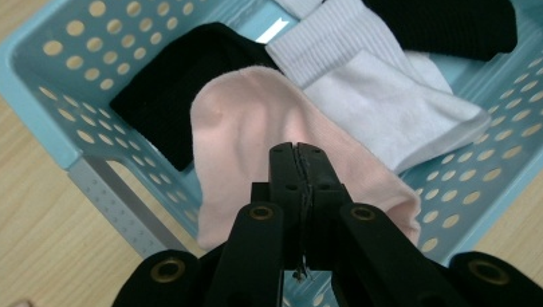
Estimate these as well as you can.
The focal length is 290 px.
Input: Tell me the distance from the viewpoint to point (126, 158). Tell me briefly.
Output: Estimated at 158 mm.
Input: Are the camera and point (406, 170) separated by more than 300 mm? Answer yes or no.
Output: No
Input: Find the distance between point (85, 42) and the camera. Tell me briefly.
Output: Depth: 158 mm.
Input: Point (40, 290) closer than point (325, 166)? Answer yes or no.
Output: No
